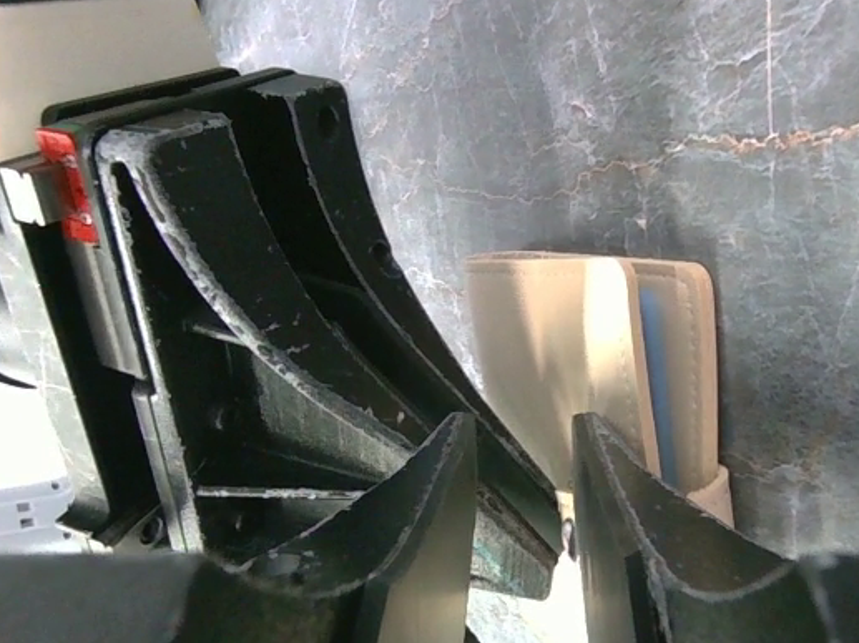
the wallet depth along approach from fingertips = 0.01 meters
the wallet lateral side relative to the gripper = right
